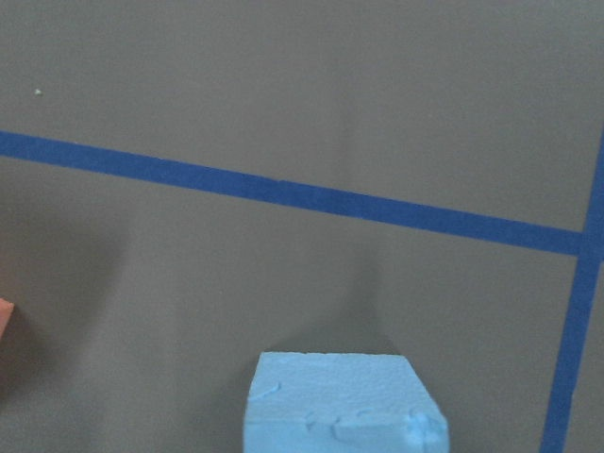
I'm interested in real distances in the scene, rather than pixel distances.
Query: I'd like to know the distance between the spot at (392,207) and the spot at (588,223).
Result: Looks like 79mm.
Query: Is the spot at (579,102) more than 300mm from where the picture was taken? Reply YES or NO.
Result: NO.
Query: What's the depth to the spot at (392,207)?
Result: The spot at (392,207) sits about 175mm away.
Query: What's the distance from my viewpoint to the spot at (588,223)?
Result: It's about 175mm away.
Query: How far does the spot at (14,108) lie from the point of view of this shot?
Result: The spot at (14,108) sits about 173mm away.
Query: What depth does the camera see the spot at (526,196) at?
Result: Maybe 175mm.
